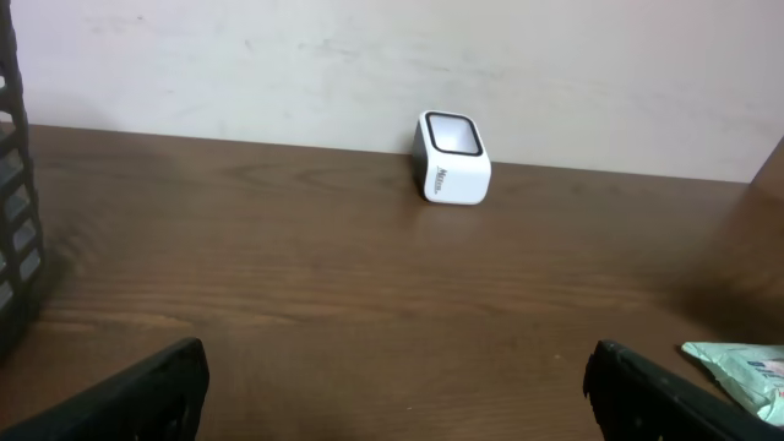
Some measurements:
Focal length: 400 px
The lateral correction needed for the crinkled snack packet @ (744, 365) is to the right.
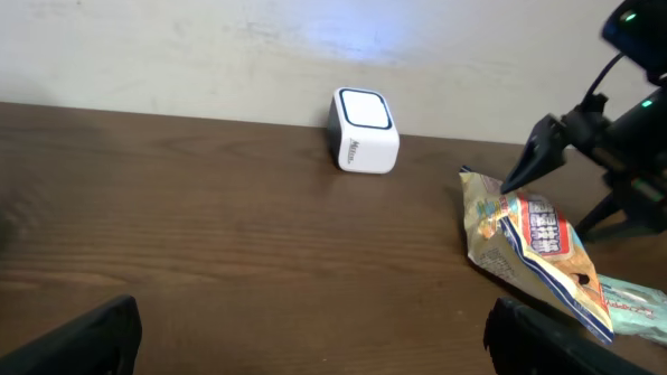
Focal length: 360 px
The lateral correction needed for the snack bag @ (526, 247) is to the right.
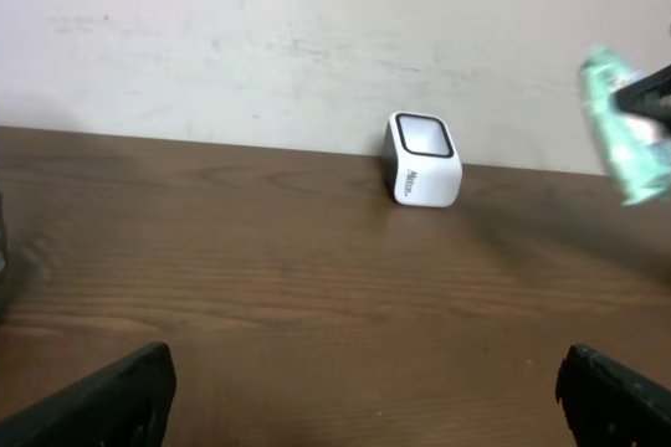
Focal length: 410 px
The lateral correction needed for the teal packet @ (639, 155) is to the right.
